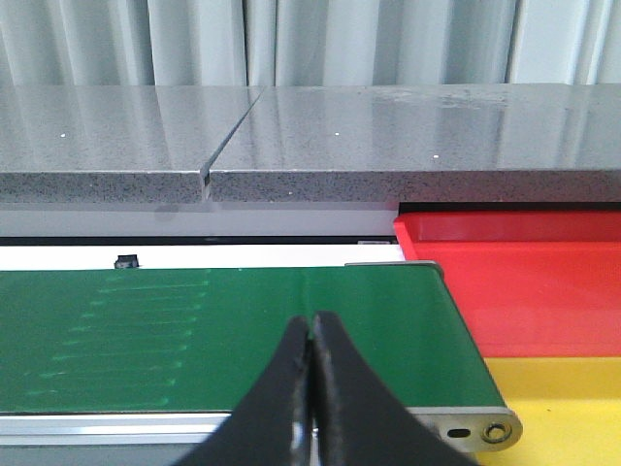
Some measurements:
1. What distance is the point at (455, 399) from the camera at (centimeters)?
25.0 cm
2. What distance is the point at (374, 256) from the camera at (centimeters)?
53.4 cm
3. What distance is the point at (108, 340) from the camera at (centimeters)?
29.8 cm
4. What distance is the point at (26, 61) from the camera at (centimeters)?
103.3 cm
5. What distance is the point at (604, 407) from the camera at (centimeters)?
32.4 cm
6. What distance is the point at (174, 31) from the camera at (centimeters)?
100.6 cm
